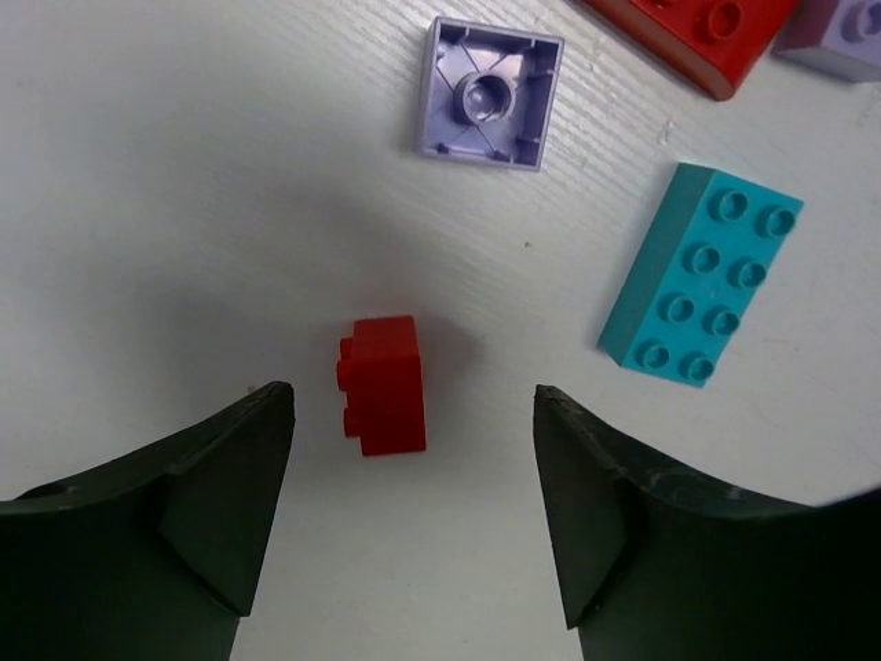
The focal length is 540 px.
Question: If this photo were placed immediately to the left of another photo, would the eight-stud cyan block at 702,292 be closer to the join than to this photo's outer edge?
Answer: Yes.

Question: Which arrow key, right or left, moves a cursor on this image from the small red brick at 381,383 toward the eight-stud cyan block at 702,292?
Answer: Right.

